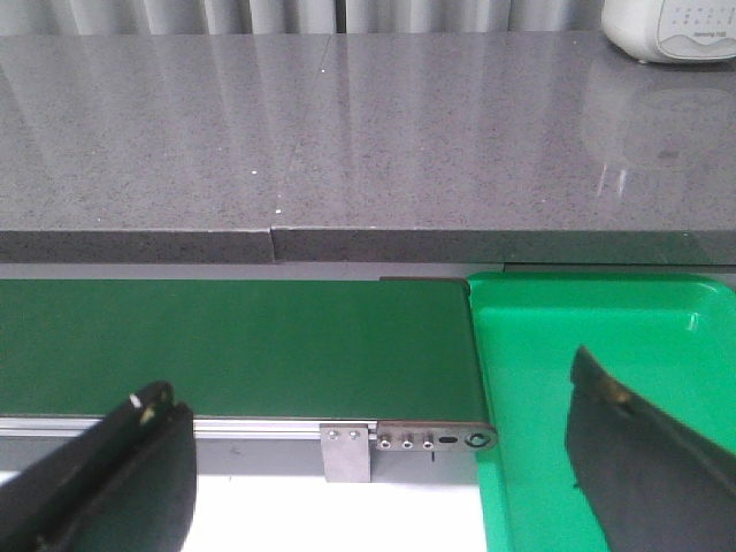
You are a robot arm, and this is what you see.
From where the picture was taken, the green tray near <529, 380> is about 50 cm away.
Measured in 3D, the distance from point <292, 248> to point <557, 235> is 25 cm.
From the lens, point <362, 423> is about 38 cm away.
